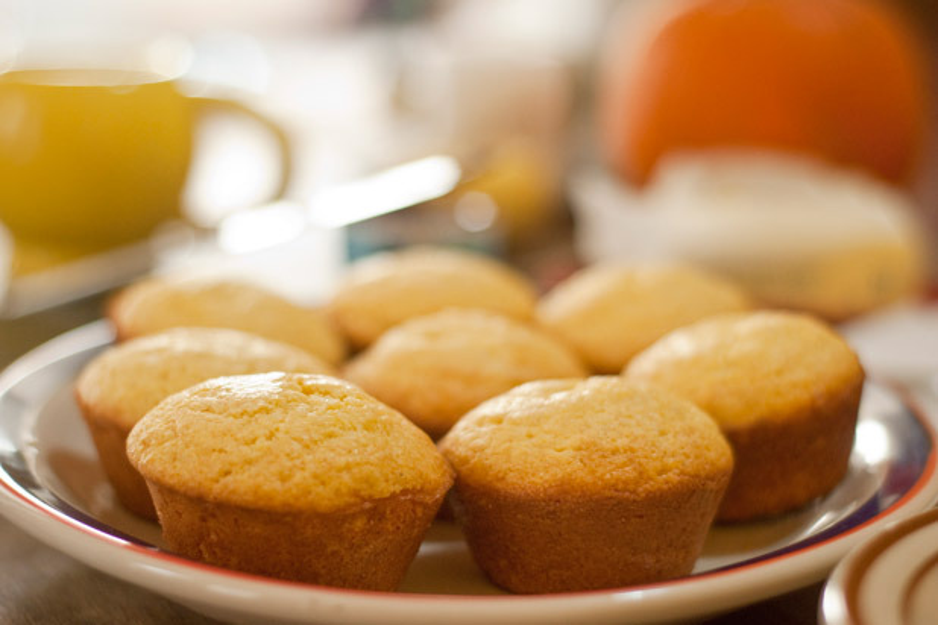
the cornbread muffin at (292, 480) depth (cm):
32.5
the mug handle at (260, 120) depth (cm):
66.9
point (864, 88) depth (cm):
79.3
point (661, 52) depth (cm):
81.6
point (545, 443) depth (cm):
34.8
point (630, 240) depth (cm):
65.9
